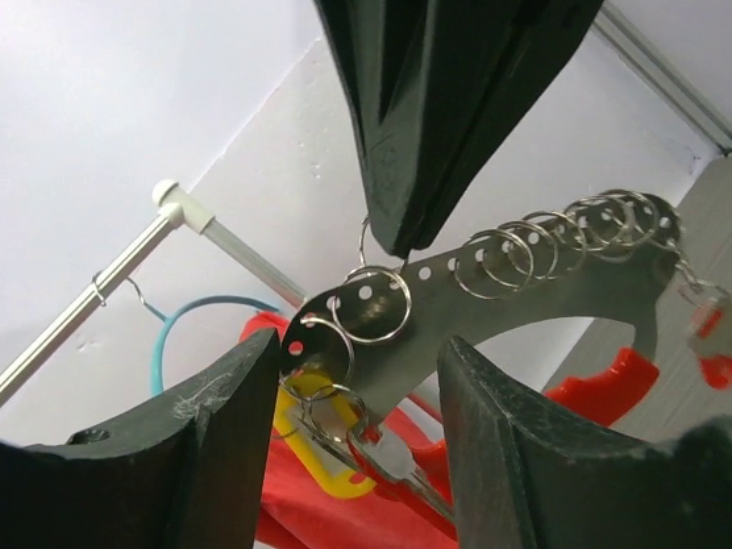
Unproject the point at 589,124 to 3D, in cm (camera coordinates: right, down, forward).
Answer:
(34.0, -22.8, 78.5)

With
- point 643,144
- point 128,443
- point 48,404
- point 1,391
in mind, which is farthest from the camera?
point 643,144

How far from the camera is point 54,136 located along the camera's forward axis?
701mm

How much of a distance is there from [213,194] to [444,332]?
637 mm

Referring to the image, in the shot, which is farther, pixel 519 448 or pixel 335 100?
pixel 335 100

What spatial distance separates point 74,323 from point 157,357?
10.1cm

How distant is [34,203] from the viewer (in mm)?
698

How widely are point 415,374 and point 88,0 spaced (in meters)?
0.785

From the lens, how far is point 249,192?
0.738 metres

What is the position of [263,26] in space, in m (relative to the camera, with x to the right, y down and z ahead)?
(-0.144, -0.350, 0.731)

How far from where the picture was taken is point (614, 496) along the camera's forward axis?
0.158ft

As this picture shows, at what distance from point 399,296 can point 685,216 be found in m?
0.758

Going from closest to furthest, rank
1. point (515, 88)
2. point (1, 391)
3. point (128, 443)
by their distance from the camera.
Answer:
point (128, 443), point (515, 88), point (1, 391)

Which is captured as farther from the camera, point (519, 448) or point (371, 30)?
point (371, 30)

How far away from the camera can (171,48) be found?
71.8 centimetres

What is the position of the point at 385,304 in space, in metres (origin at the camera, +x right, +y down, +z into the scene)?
(0.006, 0.009, 0.152)

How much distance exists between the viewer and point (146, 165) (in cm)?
71.7

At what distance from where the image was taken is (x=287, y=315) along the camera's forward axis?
73.5 centimetres

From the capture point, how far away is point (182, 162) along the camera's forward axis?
723 mm

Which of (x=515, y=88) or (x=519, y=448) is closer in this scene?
(x=519, y=448)

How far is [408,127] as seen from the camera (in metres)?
0.129

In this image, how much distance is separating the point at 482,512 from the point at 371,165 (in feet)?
0.310

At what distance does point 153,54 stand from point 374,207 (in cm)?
69.9
